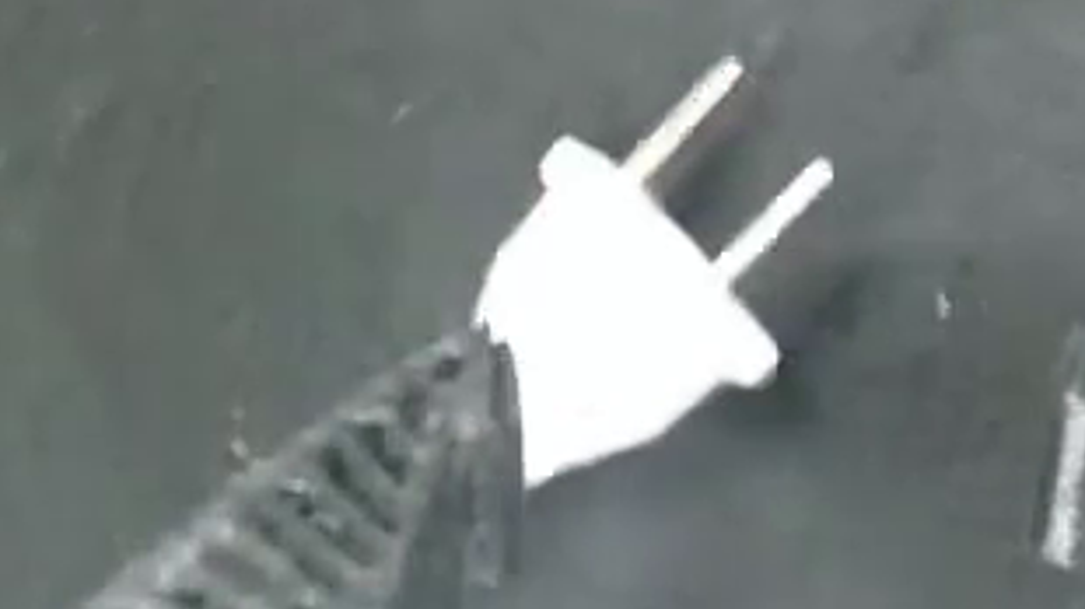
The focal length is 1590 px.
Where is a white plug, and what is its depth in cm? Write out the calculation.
Pixel: (621, 320)
Endpoints: (592, 148), (710, 390)
Size in the image = sqrt((710 - 592)^2 + (390 - 148)^2) = 269 px
True size: about 2.4 cm
Depth = focal length * true size / size in the image = 1590 * 2.4 / 269 = 14.2 cm
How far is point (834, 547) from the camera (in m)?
0.144
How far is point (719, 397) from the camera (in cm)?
14.4
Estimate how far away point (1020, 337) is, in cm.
14.0
